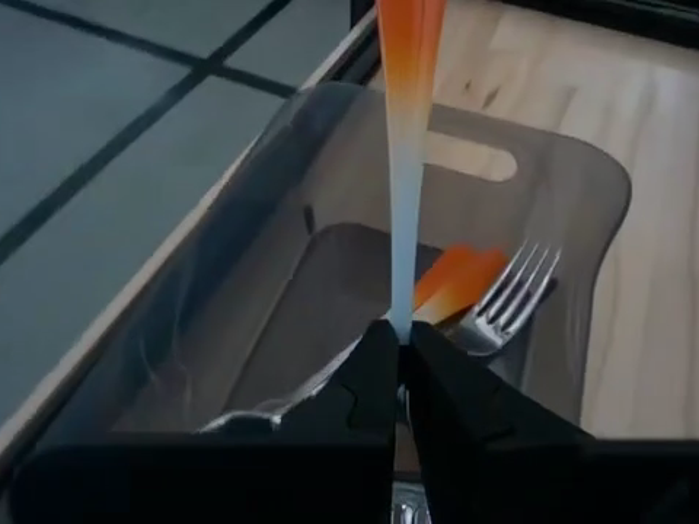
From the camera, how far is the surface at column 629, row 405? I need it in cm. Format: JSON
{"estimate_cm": 20.2}

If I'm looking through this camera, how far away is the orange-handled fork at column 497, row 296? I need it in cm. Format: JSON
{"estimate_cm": 22.0}

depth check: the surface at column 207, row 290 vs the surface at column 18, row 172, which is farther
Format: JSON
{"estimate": "surface at column 18, row 172"}

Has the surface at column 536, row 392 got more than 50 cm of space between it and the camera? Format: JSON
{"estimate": false}

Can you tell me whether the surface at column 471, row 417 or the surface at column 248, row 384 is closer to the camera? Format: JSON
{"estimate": "surface at column 471, row 417"}

